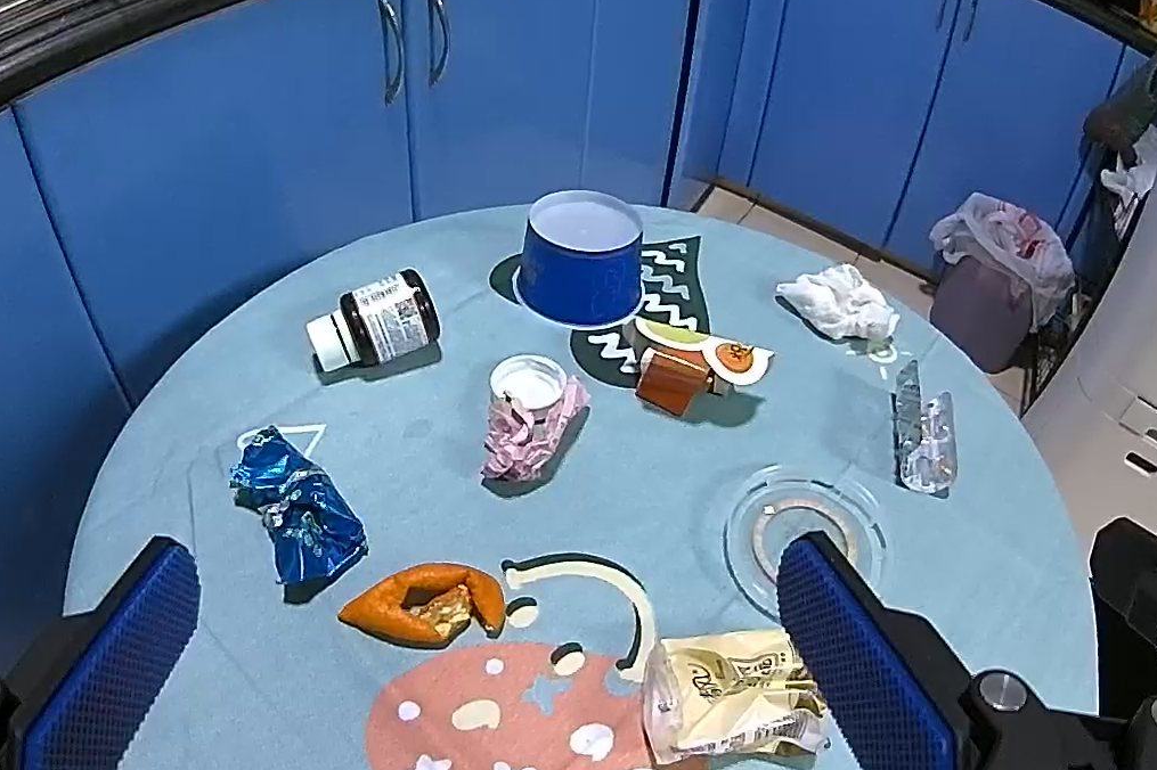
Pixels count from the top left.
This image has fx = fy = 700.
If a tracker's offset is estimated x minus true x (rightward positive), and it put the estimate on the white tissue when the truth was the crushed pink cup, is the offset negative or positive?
Positive
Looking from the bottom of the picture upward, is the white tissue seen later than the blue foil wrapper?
Yes
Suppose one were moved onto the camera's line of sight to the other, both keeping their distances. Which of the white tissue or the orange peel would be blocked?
The white tissue
